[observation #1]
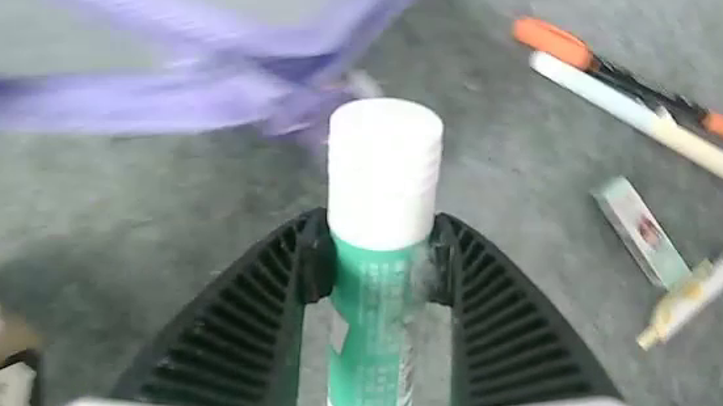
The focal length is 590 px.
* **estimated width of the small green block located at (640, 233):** 20 mm.
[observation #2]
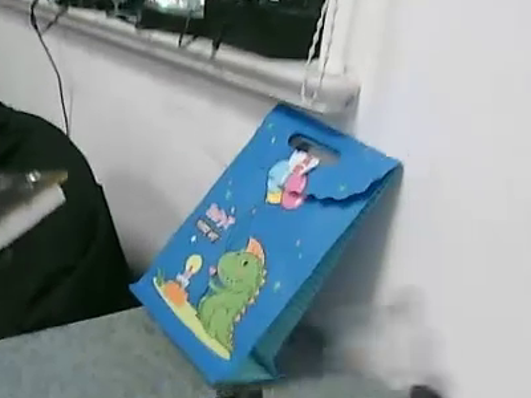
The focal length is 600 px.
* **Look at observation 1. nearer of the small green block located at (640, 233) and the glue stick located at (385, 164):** The glue stick.
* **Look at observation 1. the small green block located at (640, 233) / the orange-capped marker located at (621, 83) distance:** 80 mm.
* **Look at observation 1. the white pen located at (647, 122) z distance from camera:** 316 mm.
